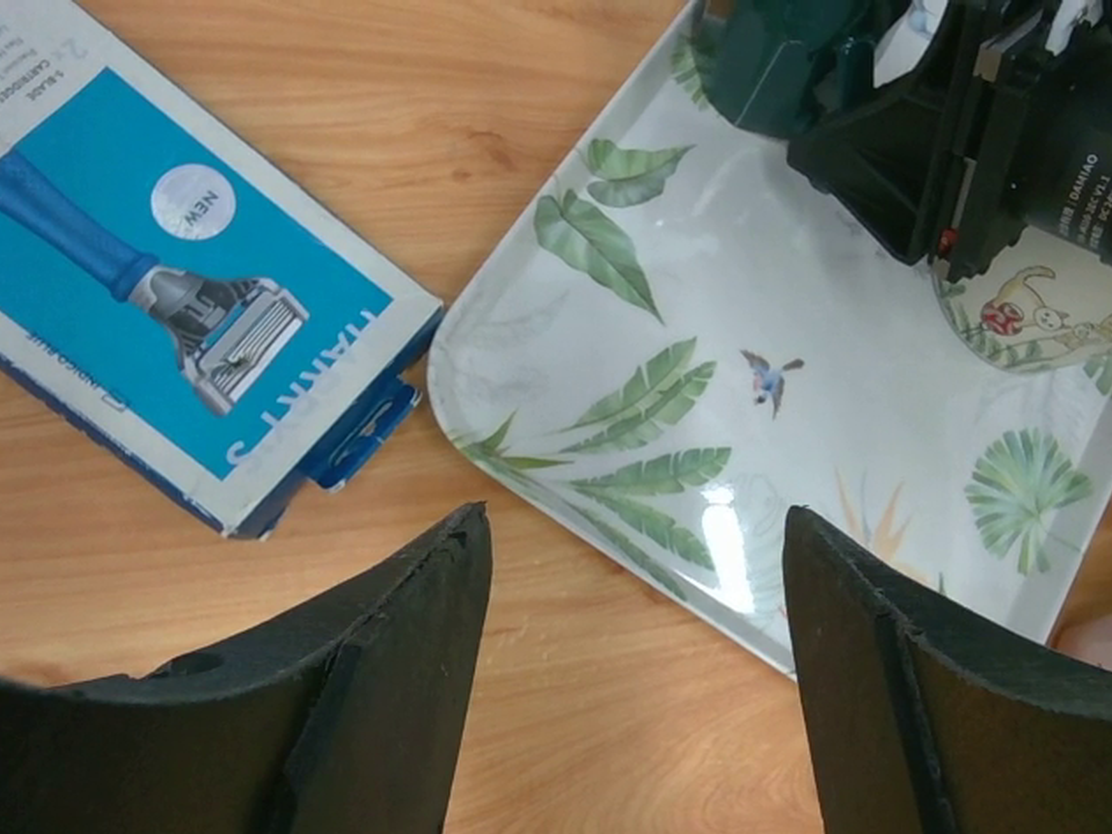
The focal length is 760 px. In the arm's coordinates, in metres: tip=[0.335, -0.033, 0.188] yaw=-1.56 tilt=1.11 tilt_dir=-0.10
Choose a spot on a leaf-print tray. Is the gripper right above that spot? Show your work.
Leaf-print tray: pixel (702, 368)
Where the gripper would land: (536, 554)
Error right in the image ≈ 0.071 m
Error up in the image ≈ 0.085 m
Image right, in the arm's axes = (cos(yaw), sin(yaw)) = (cos(-1.56), sin(-1.56)) = (0.011, -1.000)
Image up, in the arm's axes = (-sin(yaw), cos(yaw)) = (1.000, 0.011)
Move = error right * image right + error up * image up = 0.071 * (0.011, -1.000) + 0.085 * (1.000, 0.011) = (0.086, -0.070) m
Target = tip + move = (0.335, -0.033) + (0.086, -0.070) = (0.421, -0.103) m
Length of the move = sqrt(0.086^2 + (-0.070)^2) = 0.111 m
Lined up (within 0.02 m)? 0.111 >= 0.02, so no
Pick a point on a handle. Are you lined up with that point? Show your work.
Handle: pixel (20, 192)
Where the gripper would land: (536, 554)
Error right in the image ≈ -0.191 m
Error up in the image ≈ 0.119 m
Image right, in the arm's axes = (cos(yaw), sin(yaw)) = (cos(-1.56), sin(-1.56)) = (0.011, -1.000)
Image up, in the arm's axes = (-sin(yaw), cos(yaw)) = (1.000, 0.011)
Move = error right * image right + error up * image up = -0.191 * (0.011, -1.000) + 0.119 * (1.000, 0.011) = (0.117, 0.192) m
Target = tip + move = (0.335, -0.033) + (0.117, 0.192) = (0.452, 0.159) m
Length of the move = sqrt(0.117^2 + 0.192^2) = 0.225 m
Lined up (within 0.02 m)? 0.225 >= 0.02, so no
